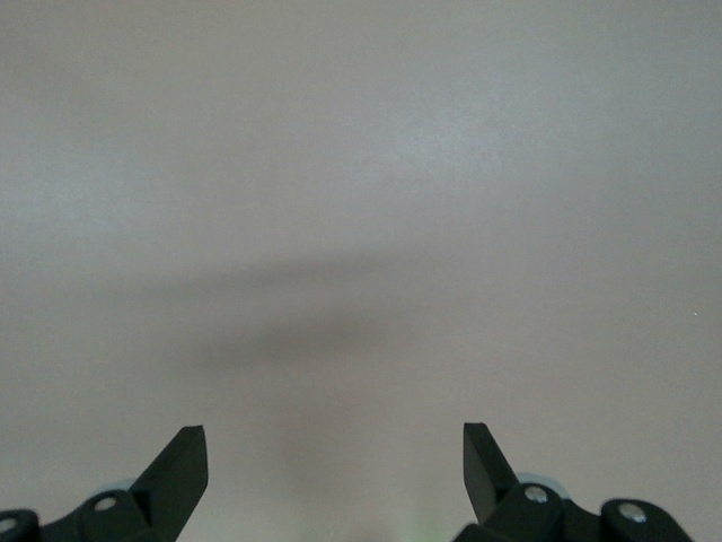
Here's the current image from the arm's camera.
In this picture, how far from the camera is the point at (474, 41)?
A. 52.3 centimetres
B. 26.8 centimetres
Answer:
A. 52.3 centimetres
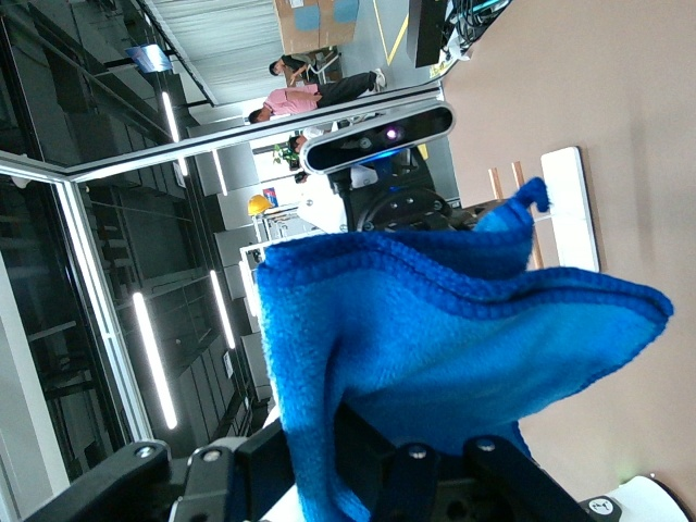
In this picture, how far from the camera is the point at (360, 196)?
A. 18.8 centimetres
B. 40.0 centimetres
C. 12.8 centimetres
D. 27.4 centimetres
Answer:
D. 27.4 centimetres
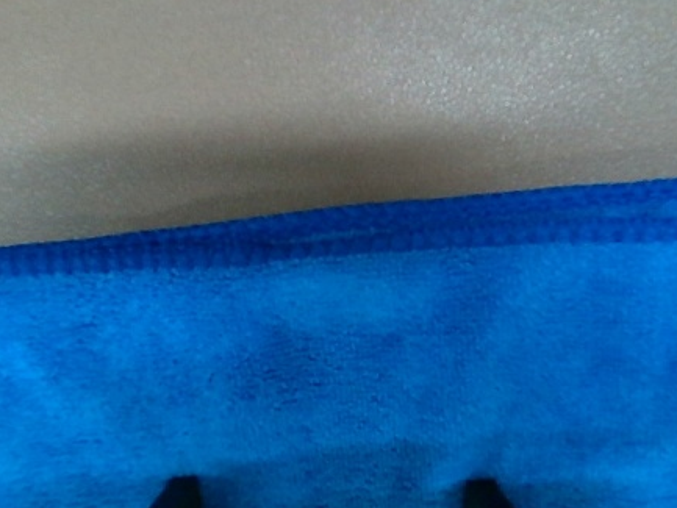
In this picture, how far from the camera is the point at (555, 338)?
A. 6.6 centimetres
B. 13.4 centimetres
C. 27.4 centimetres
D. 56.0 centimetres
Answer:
B. 13.4 centimetres
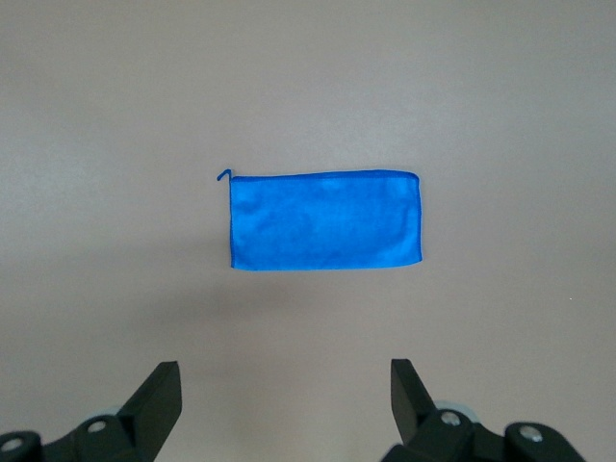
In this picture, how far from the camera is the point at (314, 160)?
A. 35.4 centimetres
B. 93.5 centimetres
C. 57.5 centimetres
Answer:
C. 57.5 centimetres
